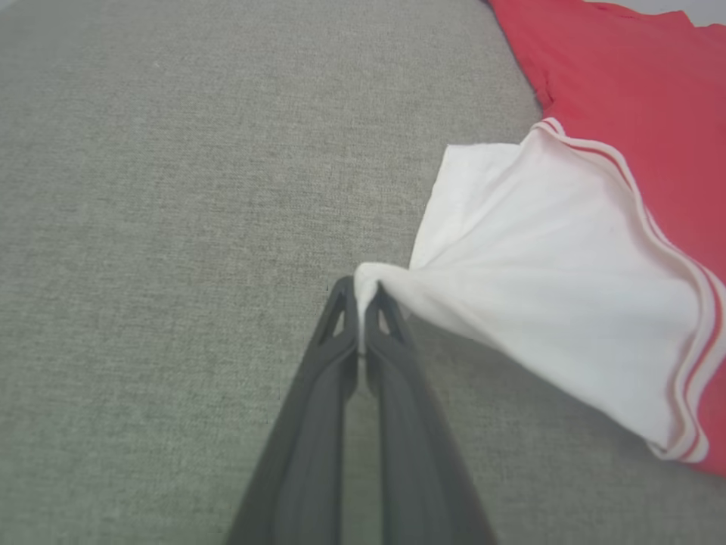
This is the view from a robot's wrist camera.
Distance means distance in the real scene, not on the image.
Measure the spot at (302, 145) to the spot at (106, 68), straight line. 14.1 centimeters
When you look at this picture and think about how far things are from the camera, which would you say is nearer, the spot at (106, 68) or the spot at (619, 491)? The spot at (619, 491)
Distance from the spot at (76, 106) to the spot at (137, 234)? 10.4 centimeters
distance camera the spot at (76, 106) 19.2 centimeters
Give me the depth of the spot at (137, 234). 15.1 centimeters
For this image, determine the depth of the spot at (302, 145). 17.9 centimeters
